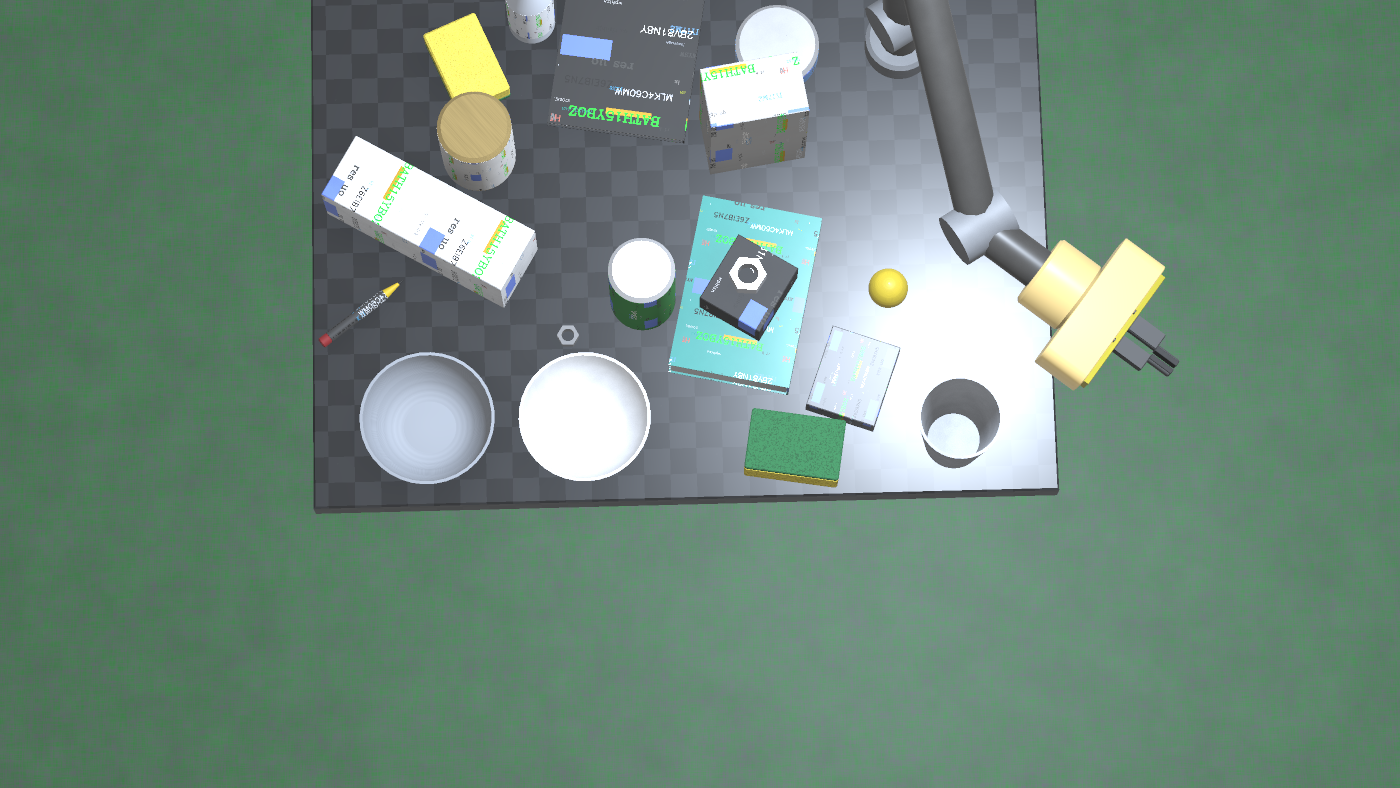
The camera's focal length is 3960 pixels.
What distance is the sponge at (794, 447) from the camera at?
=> The camera is 3.92 meters from the sponge at (794, 447).
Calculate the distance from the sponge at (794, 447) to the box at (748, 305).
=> It's about 0.15 meters.
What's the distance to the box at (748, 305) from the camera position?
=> It's roughly 3.92 meters from the lens.
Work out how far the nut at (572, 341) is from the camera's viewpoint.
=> Approximately 3.97 meters.
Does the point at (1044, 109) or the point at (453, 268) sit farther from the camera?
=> Probably the point at (1044, 109).
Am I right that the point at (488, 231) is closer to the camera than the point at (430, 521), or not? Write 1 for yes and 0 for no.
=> 1
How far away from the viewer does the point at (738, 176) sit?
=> 4.02 meters.
